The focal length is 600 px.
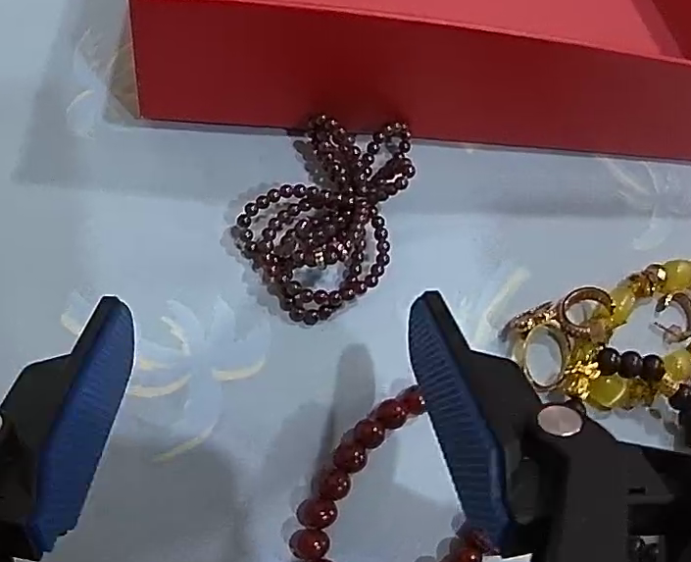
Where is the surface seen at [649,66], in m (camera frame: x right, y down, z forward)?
(0.091, -0.057, 0.152)

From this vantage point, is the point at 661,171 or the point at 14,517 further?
the point at 661,171

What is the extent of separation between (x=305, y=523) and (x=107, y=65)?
144 millimetres

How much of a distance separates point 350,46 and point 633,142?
0.373ft

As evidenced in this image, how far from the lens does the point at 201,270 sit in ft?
0.50

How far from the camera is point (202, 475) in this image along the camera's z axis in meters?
0.13

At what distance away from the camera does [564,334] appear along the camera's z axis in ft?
0.54

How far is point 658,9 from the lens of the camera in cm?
24.8

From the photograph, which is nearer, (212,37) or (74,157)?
(212,37)

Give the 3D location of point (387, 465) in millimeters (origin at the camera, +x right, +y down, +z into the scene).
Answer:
(11, 46, 144)

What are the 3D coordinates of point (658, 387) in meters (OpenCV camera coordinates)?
(0.092, 0.035, 0.160)

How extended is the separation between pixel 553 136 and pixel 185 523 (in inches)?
6.07

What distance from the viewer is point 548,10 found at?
0.740 ft

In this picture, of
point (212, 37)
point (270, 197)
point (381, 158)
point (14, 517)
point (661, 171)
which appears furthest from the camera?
point (661, 171)

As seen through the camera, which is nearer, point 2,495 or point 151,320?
point 2,495

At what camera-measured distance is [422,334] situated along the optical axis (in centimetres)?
11.8

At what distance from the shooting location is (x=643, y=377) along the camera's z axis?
15.8 cm

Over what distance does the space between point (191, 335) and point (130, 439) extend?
3.0 cm

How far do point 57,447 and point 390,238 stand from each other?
4.37 inches

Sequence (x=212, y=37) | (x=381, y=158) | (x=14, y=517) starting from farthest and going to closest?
(x=381, y=158)
(x=212, y=37)
(x=14, y=517)

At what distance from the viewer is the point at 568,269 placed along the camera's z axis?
177mm

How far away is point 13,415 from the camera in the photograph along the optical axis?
7.9 centimetres
